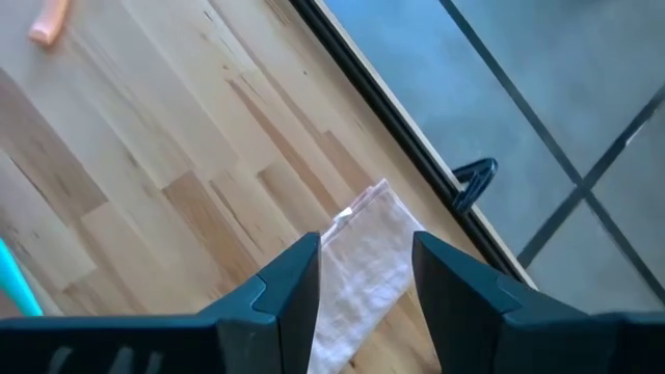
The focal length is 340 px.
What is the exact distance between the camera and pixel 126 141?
0.362 metres

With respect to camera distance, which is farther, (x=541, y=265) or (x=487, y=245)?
(x=541, y=265)

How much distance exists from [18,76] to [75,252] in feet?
0.632

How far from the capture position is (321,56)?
0.460 meters

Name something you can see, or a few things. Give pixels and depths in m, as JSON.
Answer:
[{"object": "napkin", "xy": [364, 270], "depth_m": 0.409}]

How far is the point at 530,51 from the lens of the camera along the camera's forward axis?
190.0 cm

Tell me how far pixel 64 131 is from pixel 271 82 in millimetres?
229

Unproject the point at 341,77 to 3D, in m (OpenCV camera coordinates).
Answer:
(0.003, -0.153, 0.463)

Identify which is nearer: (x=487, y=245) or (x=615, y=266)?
(x=487, y=245)

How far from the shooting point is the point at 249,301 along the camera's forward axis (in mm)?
62

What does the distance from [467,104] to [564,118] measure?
65.4 cm

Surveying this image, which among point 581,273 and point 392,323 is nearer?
point 392,323

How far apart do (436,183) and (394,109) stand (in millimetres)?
117

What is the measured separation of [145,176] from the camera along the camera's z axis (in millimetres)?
362

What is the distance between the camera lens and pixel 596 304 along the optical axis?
5.409 ft

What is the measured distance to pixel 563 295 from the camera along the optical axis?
1.594 meters

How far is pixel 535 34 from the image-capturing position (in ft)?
6.387

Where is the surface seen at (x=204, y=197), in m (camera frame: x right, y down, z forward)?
(-0.150, 0.010, 0.376)
